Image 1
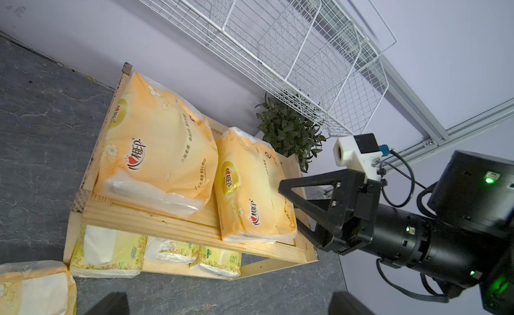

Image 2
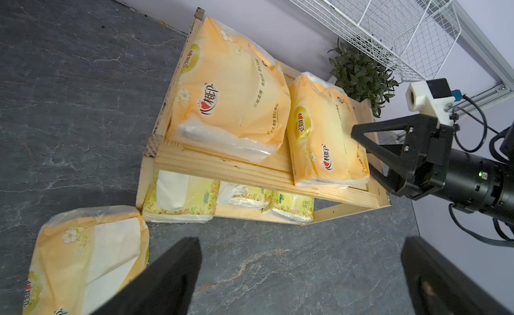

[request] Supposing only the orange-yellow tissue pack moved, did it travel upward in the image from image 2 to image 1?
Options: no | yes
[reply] no
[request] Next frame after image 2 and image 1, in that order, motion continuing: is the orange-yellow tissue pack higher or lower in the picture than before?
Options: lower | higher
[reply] lower
